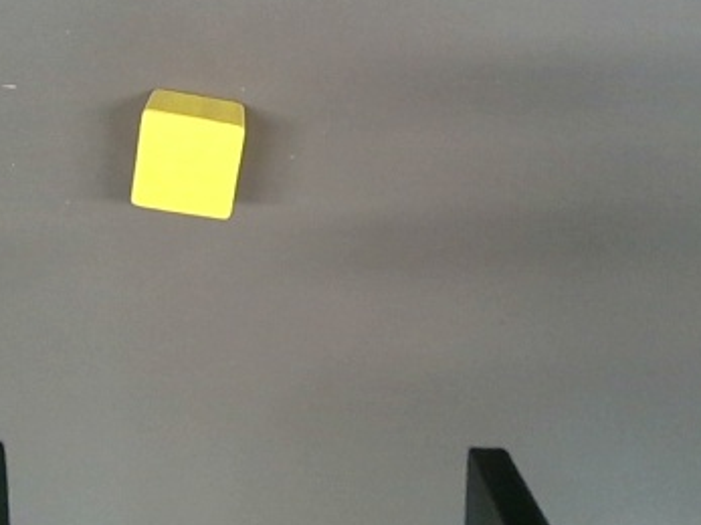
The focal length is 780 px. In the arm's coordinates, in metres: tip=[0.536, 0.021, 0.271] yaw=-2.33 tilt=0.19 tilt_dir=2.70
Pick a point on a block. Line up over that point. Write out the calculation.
Block: at (190, 154)
Spot straight below the gripper: (239, 169)
Offset right in the image ≈ -0.022 m
Offset up in the image ≈ 0.008 m
Image right, in the arm's axes = (cos(yaw), sin(yaw)) = (cos(-2.33), sin(-2.33)) = (-0.688, -0.725)
Image up, in the arm's axes = (-sin(yaw), cos(yaw)) = (0.725, -0.688)
Move = offset right * image right + offset up * image up = -0.022 * (-0.688, -0.725) + 0.008 * (0.725, -0.688) = (0.021, 0.010) m
New position = tip + move = (0.536, 0.021) + (0.021, 0.010) = (0.557, 0.031) m
Length of the move = sqrt(0.021^2 + 0.010^2) = 0.023 m
Lined up already (within 0.02 m)? 0.023 >= 0.02, so no
